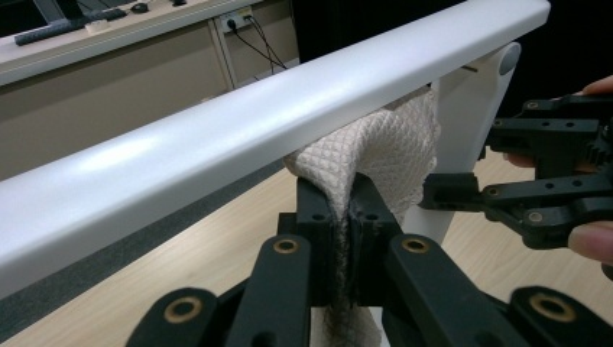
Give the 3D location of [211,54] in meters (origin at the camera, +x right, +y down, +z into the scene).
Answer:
(-0.461, -0.585, 1.526)

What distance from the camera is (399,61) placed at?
0.316ft

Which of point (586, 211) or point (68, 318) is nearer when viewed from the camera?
point (586, 211)

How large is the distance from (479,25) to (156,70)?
5.005 ft

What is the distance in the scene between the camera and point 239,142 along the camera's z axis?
0.090 meters

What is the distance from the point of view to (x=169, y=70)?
143.1cm

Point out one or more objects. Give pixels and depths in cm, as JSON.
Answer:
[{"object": "bar", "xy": [253, 123], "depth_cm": 8.8}, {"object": "cloth", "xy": [391, 155], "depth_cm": 10.4}]

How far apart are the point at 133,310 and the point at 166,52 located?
128.1cm

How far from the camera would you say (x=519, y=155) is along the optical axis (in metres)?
0.191

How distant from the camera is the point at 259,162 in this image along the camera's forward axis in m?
0.082

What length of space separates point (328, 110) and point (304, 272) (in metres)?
0.044

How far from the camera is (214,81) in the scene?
1609 millimetres

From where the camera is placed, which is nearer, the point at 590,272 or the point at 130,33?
the point at 590,272

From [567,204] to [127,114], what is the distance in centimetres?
158.7

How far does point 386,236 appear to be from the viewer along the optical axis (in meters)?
0.074

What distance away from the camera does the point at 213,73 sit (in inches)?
62.25

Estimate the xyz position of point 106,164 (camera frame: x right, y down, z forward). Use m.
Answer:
(-0.056, -0.003, 0.088)

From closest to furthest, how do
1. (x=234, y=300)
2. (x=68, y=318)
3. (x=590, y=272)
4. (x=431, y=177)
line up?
(x=234, y=300), (x=431, y=177), (x=590, y=272), (x=68, y=318)
